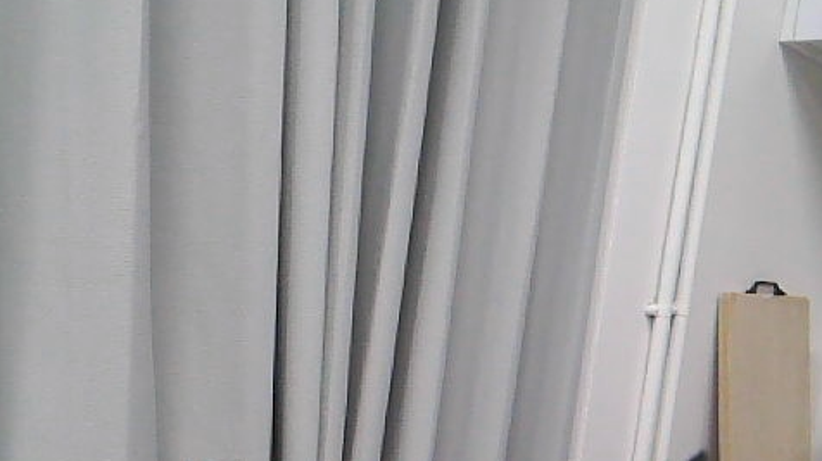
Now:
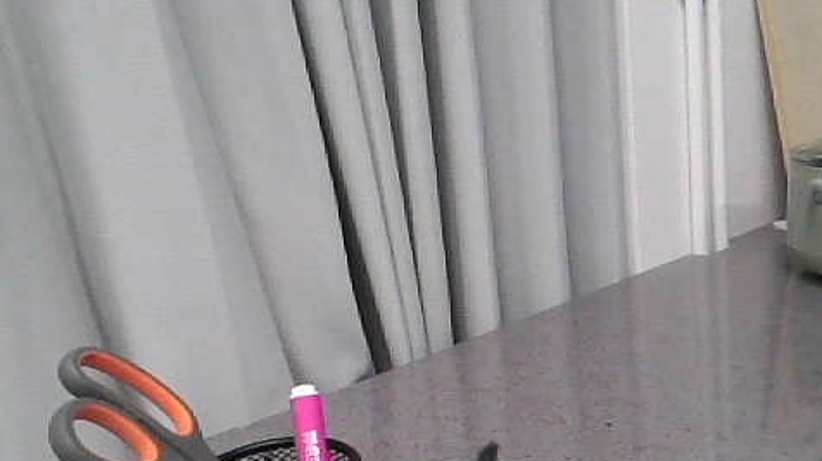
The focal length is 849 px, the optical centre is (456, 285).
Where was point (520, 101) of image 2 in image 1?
[479, 406]
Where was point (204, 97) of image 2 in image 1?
[161, 387]
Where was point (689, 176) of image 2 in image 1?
out of view
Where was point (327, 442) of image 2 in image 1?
out of view
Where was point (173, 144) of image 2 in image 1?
[113, 446]
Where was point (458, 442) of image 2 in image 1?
out of view
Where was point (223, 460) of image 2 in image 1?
out of view
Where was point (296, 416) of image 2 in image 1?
out of view
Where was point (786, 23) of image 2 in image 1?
[742, 354]
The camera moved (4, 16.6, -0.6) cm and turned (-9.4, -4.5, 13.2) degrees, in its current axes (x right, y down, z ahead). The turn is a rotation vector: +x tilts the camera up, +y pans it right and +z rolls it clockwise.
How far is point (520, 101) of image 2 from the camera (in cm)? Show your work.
In image 1: (479, 406)
Lens distortion: small
Corrected for the turn = (479, 406) rotated by (9.4, 4.5, -13.2) degrees = (556, 251)
Disparity in y = 251 − 101 = 150 px
Pixels from centre = 251 − 285 = -34 px
Depth = (focal length × move down − pixels from centre × move ahead) / disparity = (849 × 16.6 − (-34) × (-0.6)) / 150 = (14093.4 − 20.4) / 150 = 14073 / 150 = 93.8 cm
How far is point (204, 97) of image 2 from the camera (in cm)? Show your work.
In image 1: (161, 387)
Lens distortion: small
Corrected for the turn = (161, 387) rotated by (9.4, 4.5, -13.2) degrees = (251, 303)
Disparity in y = 303 − 97 = 206 px
Pixels from centre = 303 − 285 = 18 px
Depth = (focal length × move down − pixels from centre × move ahead) / disparity = (849 × 16.6 − 18 × (-0.6)) / 206 = (14093.4 − (-10.8)) / 206 = 14104.2 / 206 = 68.5 cm
